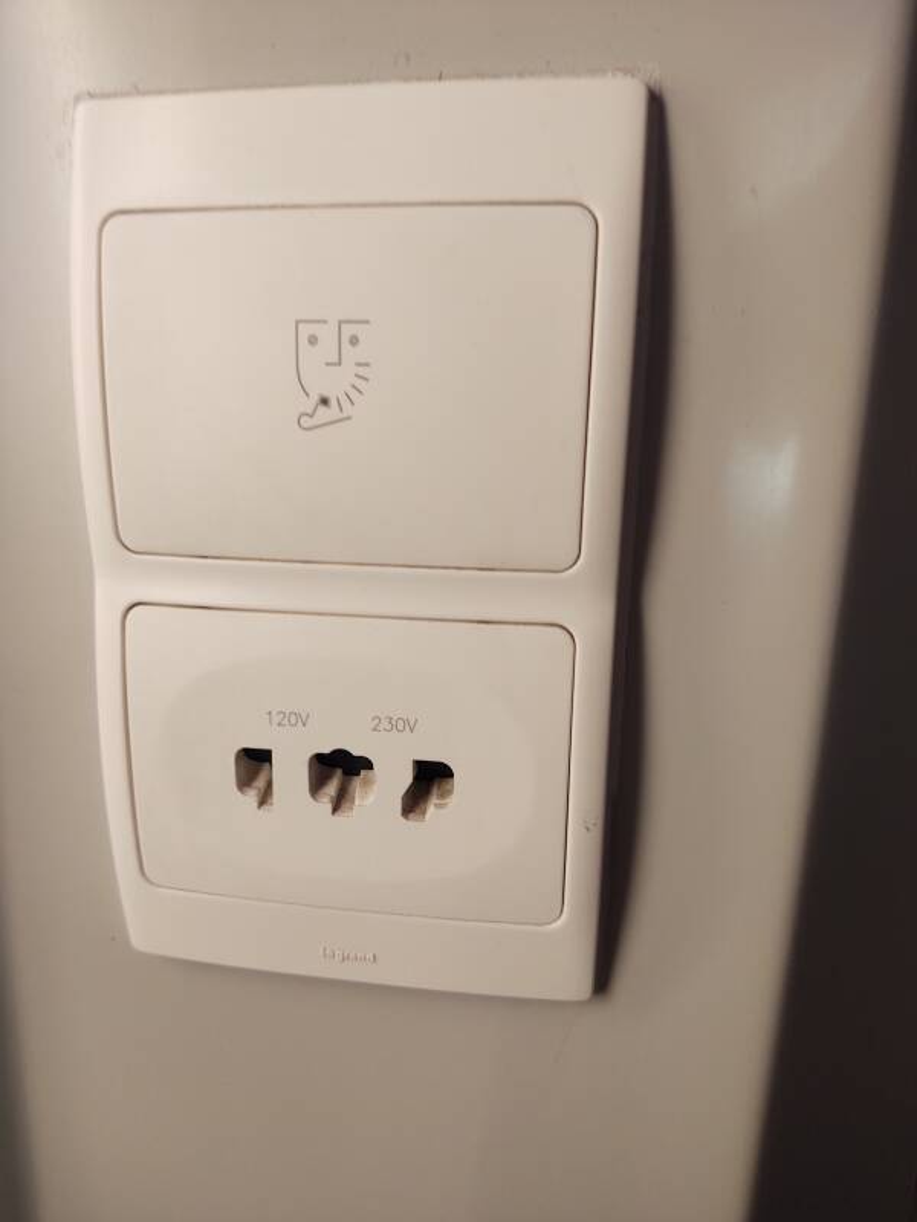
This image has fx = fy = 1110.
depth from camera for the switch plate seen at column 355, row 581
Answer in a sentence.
Relative to the camera, the switch plate seen at column 355, row 581 sits at a depth of 0.184 m.
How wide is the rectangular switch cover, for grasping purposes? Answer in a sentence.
A gripper closing on the rectangular switch cover needs an opening of about 0.087 m.
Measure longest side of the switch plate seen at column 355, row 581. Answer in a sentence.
Along its longest axis, the switch plate seen at column 355, row 581 measures 0.143 m.
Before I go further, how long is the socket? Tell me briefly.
End to end, the socket spans about 0.076 m.
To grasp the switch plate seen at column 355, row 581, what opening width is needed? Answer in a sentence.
A gripper closing on the switch plate seen at column 355, row 581 needs an opening of about 0.086 m.
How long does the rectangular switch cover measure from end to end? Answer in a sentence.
The actual length of the rectangular switch cover is close to 0.144 m.
